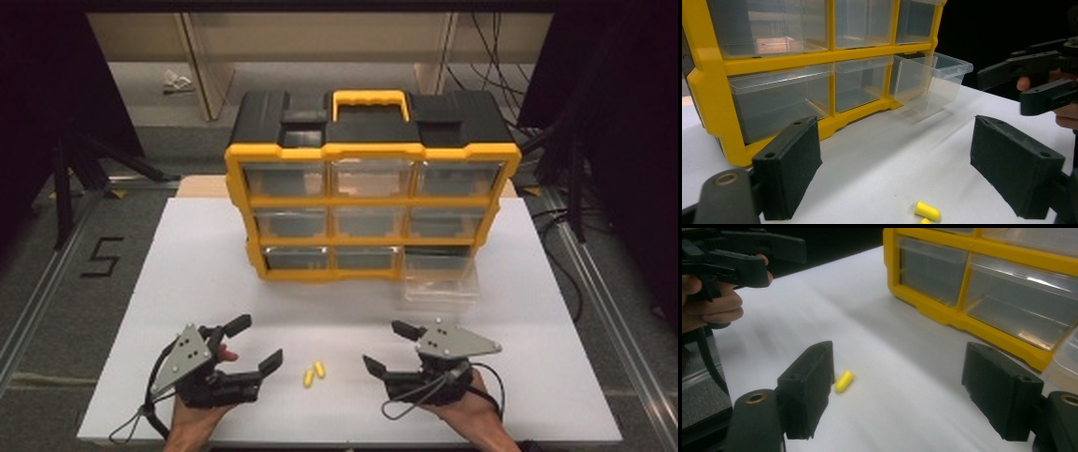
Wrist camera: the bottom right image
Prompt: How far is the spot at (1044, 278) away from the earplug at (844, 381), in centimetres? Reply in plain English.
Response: The real-world distance between the spot at (1044, 278) and the earplug at (844, 381) is approximately 21.7 cm.

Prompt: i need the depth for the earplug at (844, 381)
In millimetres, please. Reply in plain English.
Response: The camera sees the earplug at (844, 381) at a depth of 220 mm.

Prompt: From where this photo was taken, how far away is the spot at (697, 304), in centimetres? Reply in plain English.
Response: The spot at (697, 304) appears at a camera distance of 21.9 cm.

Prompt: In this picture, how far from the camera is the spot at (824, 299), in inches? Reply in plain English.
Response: The estimated depth of the spot at (824, 299) from the camera is 14.7 in.

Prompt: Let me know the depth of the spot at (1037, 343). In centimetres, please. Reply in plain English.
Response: Seen from the camera, the spot at (1037, 343) lies at a depth of 22.2 cm.

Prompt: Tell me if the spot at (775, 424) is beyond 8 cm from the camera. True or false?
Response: False.

